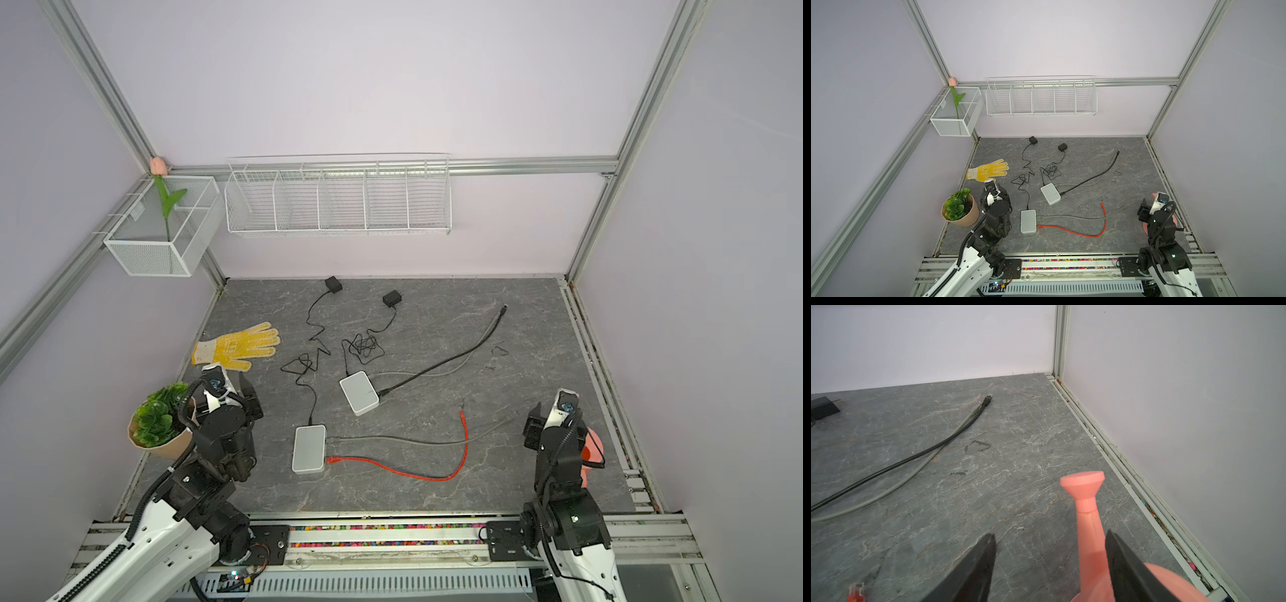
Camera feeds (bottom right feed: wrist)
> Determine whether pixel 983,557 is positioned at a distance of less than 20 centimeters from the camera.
Yes
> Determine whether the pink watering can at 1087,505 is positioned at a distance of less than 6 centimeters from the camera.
No
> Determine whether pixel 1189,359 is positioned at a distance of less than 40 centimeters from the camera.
Yes
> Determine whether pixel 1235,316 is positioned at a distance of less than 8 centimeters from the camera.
No
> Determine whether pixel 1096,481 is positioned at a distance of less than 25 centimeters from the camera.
Yes
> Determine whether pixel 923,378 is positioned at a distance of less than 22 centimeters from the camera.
No
